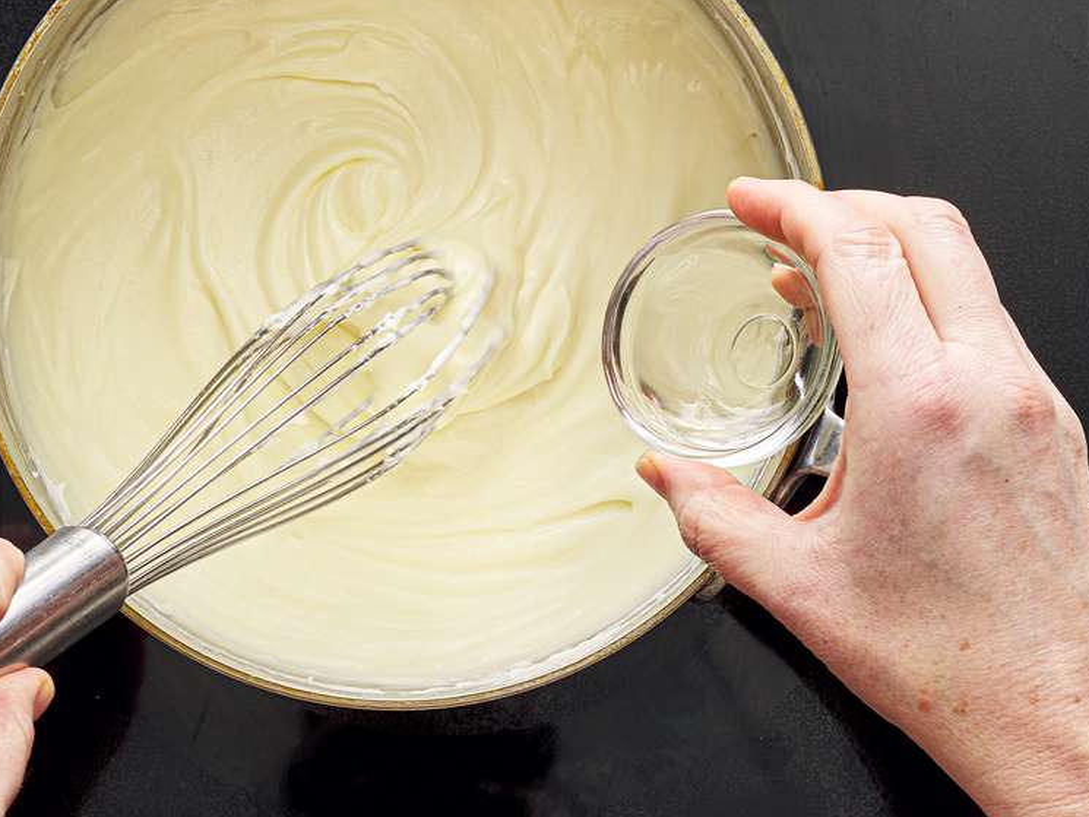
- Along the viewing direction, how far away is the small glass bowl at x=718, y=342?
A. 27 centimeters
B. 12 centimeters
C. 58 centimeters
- C. 58 centimeters
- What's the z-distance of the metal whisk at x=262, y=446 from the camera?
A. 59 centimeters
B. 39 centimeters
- A. 59 centimeters
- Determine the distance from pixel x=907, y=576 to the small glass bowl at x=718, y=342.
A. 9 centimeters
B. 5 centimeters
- A. 9 centimeters
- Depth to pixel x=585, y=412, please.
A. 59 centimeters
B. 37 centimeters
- A. 59 centimeters
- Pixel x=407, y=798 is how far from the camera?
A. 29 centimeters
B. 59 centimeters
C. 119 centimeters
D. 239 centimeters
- B. 59 centimeters
